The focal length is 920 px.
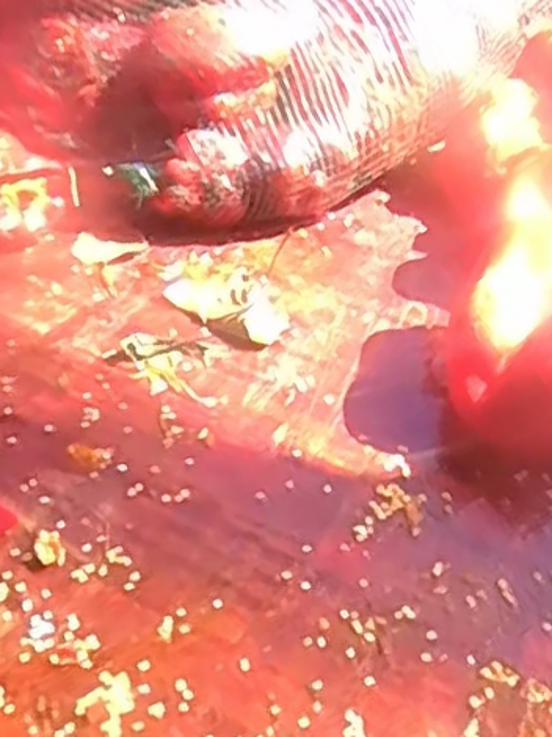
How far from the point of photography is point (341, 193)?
631 millimetres

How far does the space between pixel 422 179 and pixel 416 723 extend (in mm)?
398

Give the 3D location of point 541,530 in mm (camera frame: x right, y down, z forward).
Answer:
(132, 81, 453)

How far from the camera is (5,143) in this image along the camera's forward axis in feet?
2.02

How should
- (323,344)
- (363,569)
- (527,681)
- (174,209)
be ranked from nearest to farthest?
(527,681) → (363,569) → (323,344) → (174,209)

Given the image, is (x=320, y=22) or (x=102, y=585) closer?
(x=102, y=585)

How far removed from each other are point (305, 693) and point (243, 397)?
0.18 metres

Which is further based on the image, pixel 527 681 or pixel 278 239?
pixel 278 239

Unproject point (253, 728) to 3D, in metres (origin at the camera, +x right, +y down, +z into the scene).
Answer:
(-0.009, 0.148, 0.390)

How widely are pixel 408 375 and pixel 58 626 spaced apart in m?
0.23

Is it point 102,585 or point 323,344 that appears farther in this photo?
point 323,344

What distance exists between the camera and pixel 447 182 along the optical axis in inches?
25.23

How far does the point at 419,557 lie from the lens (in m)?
0.45

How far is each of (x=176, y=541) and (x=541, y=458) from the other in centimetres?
19.1

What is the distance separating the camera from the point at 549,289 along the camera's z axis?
472 millimetres

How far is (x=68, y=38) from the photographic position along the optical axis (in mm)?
607

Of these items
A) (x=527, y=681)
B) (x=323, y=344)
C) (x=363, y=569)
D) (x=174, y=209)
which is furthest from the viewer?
(x=174, y=209)

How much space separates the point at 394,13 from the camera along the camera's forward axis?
0.60m

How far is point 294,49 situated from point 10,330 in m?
0.26

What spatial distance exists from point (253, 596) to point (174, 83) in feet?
1.10

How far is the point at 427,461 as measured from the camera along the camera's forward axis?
19.31 inches

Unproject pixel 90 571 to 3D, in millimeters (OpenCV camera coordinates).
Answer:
(-88, 96, 450)

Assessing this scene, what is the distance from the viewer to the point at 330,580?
0.44 m
